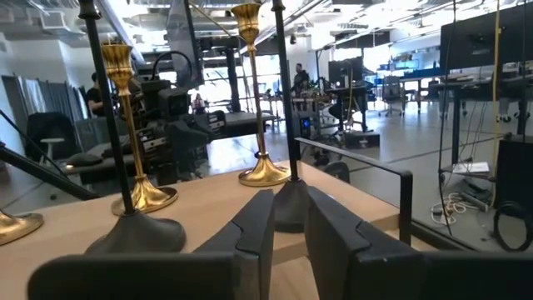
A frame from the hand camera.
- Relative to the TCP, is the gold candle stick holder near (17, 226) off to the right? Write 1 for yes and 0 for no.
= 0
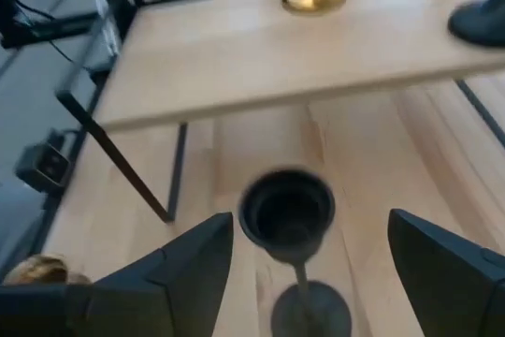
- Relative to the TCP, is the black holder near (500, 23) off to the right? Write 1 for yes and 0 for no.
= 1
